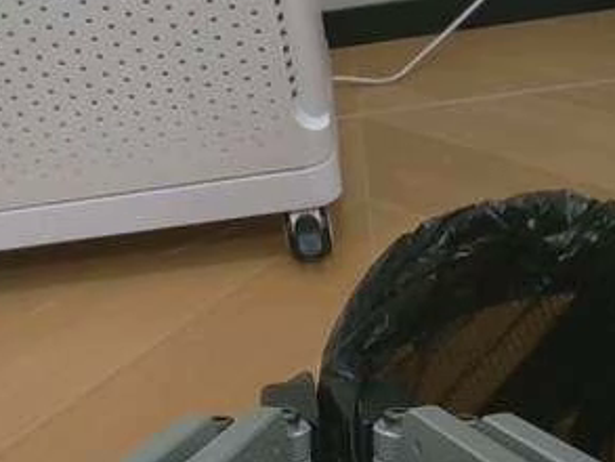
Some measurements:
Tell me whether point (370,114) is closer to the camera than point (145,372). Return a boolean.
False

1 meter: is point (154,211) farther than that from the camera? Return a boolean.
False

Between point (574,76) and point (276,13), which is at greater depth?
point (574,76)

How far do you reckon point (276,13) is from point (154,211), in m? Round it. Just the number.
0.22

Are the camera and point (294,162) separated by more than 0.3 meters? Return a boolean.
True

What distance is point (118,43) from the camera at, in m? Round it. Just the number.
0.67

